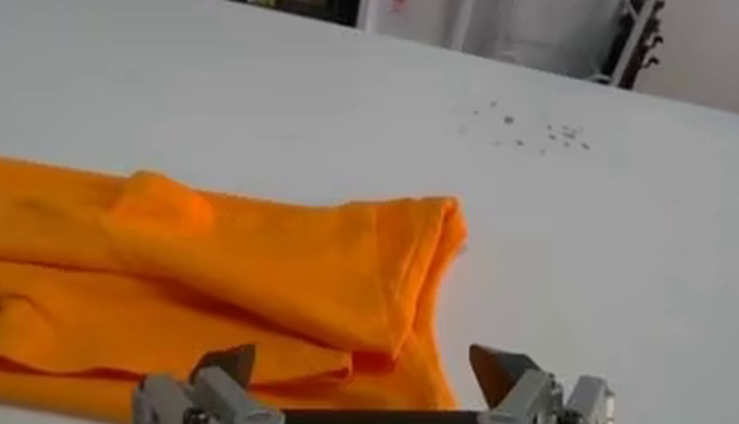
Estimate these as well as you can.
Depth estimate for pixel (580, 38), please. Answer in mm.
1879 mm

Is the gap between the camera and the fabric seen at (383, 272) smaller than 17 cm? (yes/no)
No

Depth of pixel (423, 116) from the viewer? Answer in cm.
50.7 cm

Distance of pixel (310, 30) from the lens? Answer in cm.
63.8 cm

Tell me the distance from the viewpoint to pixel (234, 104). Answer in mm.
467 mm

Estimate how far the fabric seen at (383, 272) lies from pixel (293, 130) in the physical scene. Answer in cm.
18.1 cm

